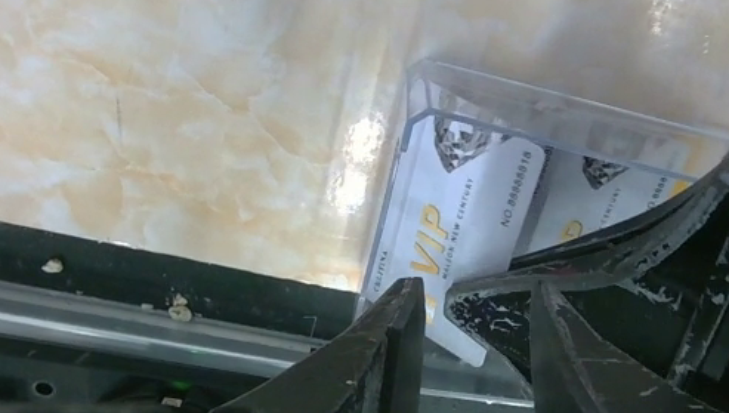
From this vantage point, how far off is the spot at [450, 14], in centimeters? Return JSON.
Answer:
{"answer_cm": 21.5}
Estimate how far from the lens the spot at [39, 136] is. [centimeters] Return JSON.
Answer:
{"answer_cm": 24.2}
Depth check: which is nearer the camera, the spot at [311, 160] or the spot at [25, 385]? Return JSON.
Answer:
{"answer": "spot at [311, 160]"}
For the log: distance between the spot at [456, 95] and the spot at [311, 160], in centimeters? Return JSON.
Answer:
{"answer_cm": 5.9}
Say the depth of the spot at [561, 24]. [centimeters] Return JSON.
Answer:
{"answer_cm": 21.3}
How far is the spot at [456, 95] from me, looking through this camera, in centimeters? Return JSON.
Answer:
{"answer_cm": 21.8}
I'm wondering how far the spot at [39, 136] is from the spot at [561, 24]. [centimeters] Return JSON.
Answer:
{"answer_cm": 18.5}
how far between the spot at [436, 231] and the spot at [25, 385]
[centimeters] Return JSON.
Answer:
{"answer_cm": 18.2}
